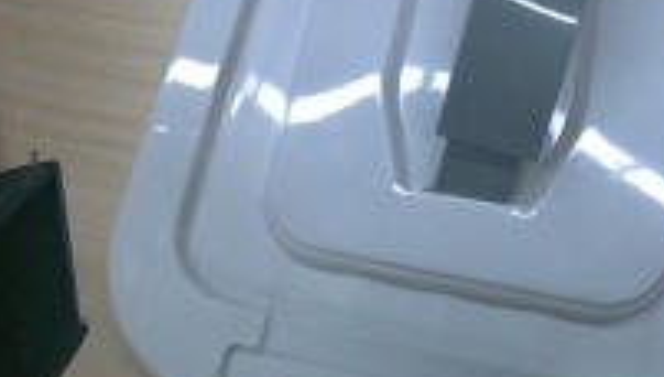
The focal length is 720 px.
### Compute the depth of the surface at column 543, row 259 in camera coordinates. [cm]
17.0 centimetres

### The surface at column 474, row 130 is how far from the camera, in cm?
16.1 centimetres

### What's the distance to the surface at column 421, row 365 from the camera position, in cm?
16.1 centimetres

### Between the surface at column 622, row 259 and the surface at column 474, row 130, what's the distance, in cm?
4.7 centimetres

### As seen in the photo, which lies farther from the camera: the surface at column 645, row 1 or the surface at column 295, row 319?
the surface at column 645, row 1

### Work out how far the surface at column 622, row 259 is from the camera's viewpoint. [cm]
16.8 centimetres

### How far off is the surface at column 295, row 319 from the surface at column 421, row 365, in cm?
3.0 centimetres

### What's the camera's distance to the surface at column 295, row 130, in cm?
18.9 centimetres

